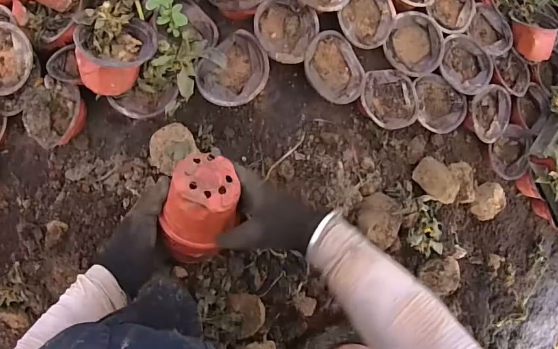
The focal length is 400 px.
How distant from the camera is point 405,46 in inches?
23.52

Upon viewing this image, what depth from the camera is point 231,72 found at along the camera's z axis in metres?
0.53

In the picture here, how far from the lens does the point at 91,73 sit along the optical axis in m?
0.43

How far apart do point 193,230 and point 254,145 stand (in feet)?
0.65

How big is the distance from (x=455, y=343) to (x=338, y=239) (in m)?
0.15

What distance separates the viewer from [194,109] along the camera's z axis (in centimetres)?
55.5

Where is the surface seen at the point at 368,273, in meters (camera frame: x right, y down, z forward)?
(0.085, 0.092, 0.365)

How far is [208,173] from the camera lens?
41.6cm

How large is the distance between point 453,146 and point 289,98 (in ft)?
0.99

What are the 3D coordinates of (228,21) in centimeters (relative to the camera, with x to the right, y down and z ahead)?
(-7.2, -22.8, 56.2)

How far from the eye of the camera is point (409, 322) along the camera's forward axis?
0.32 metres

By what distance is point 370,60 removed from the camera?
615mm

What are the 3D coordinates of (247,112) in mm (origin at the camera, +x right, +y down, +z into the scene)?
(-45, -91, 585)

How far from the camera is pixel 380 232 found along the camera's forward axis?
1.806 ft

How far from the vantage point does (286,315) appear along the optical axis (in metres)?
0.60
